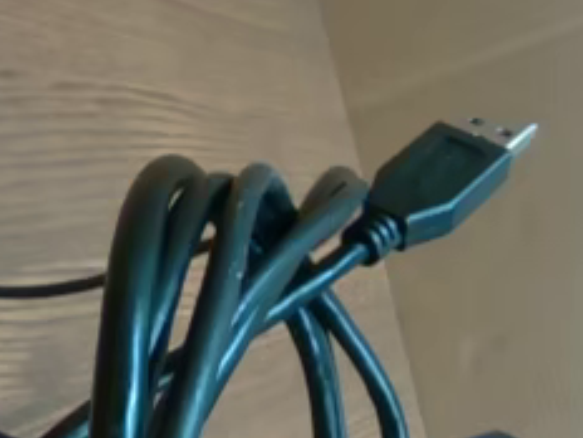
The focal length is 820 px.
Q: The surface at column 546, row 363 — depth?
A: around 82 cm
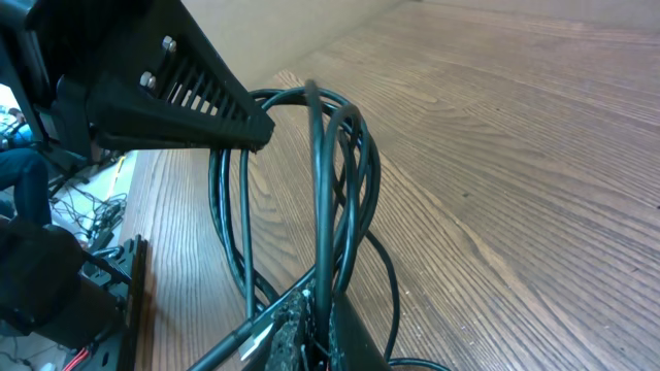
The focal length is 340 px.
Q: The surface at column 529, row 342 — depth?
A: around 24 cm
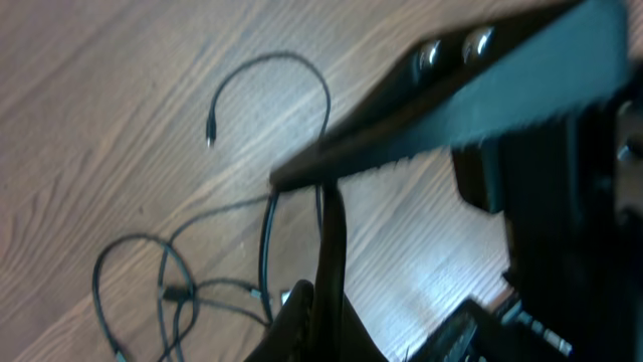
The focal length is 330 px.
Q: The surface at column 298, row 132 — depth?
A: around 39 cm
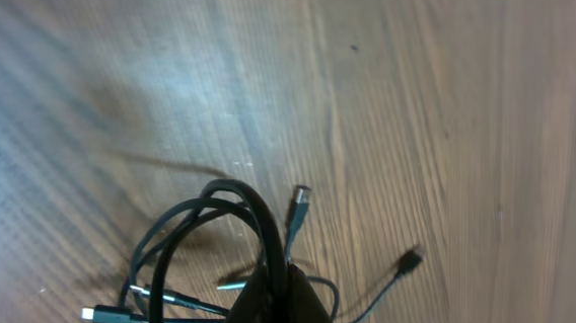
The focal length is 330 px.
Q: The surface at column 9, row 304 — depth?
A: around 21 cm
